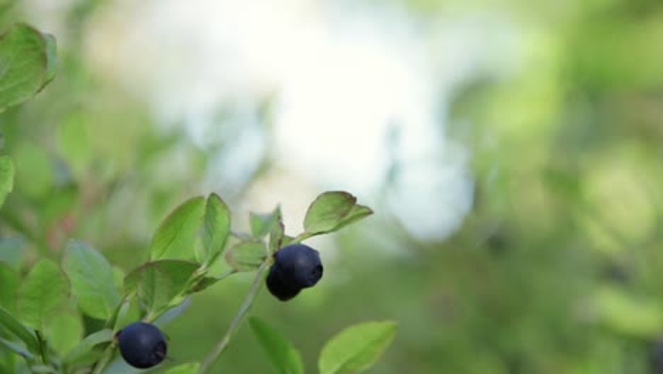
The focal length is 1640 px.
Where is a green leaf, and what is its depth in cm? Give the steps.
Position in the image: (91, 279)
Edge pixels: (72, 240), (108, 318)
Apparent size = √((108 - 72)² + (318 - 240)²) = 86 px
Actual size ≈ 1.3 cm
Depth = focal length × actual size / apparent size = 1640 × 1.3 / 86 = 24.8 cm
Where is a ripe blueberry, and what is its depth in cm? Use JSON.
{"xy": [293, 271], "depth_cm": 24.0}
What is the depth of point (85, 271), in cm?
24.7
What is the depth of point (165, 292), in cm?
23.6
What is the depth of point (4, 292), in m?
0.249
